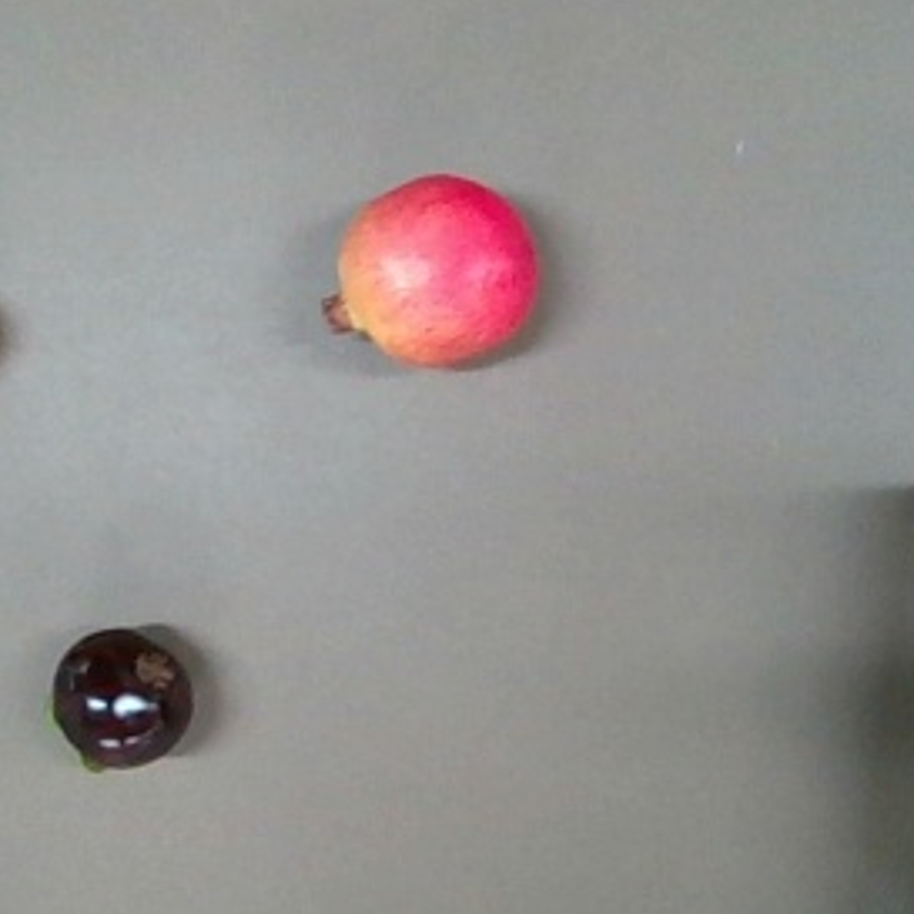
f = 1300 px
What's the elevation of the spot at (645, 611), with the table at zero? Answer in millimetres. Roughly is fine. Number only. 0
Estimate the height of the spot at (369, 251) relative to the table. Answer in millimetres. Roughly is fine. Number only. 67
